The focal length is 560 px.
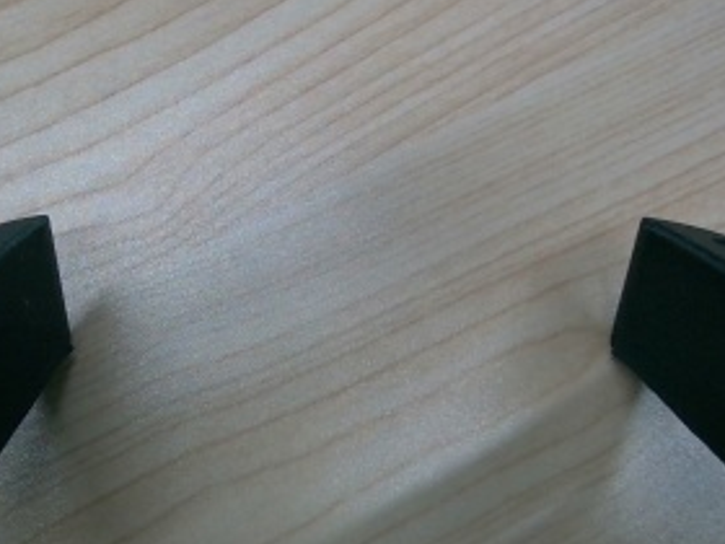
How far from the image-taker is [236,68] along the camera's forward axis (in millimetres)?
113

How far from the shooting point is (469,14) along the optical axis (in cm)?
12.5

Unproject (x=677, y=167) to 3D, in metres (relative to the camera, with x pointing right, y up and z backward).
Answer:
(0.062, 0.021, -0.117)

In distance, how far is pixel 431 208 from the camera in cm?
10.8

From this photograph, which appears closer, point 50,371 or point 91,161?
point 50,371

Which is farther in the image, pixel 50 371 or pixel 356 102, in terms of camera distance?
pixel 356 102

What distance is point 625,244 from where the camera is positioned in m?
0.111

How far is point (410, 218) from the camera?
0.106 m

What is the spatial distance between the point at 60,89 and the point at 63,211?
0.028 m

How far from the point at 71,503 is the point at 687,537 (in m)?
0.097

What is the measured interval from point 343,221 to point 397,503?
49 millimetres

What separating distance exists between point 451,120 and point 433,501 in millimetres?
71

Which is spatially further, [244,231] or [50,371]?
[244,231]

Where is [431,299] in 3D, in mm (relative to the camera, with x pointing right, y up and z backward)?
(12, -5, -102)

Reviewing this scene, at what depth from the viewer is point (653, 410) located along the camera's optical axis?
10.1cm

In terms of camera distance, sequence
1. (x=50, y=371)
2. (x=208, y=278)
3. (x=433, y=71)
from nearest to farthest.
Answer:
1. (x=50, y=371)
2. (x=208, y=278)
3. (x=433, y=71)

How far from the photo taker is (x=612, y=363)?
102 millimetres

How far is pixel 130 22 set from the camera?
0.114m

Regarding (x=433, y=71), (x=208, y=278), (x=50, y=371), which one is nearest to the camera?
(x=50, y=371)

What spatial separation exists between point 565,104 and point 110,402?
0.105m

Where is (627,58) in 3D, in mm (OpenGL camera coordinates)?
(57, 46, -125)

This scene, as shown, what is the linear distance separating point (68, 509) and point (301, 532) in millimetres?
36

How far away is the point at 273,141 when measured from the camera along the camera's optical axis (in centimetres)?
10.8
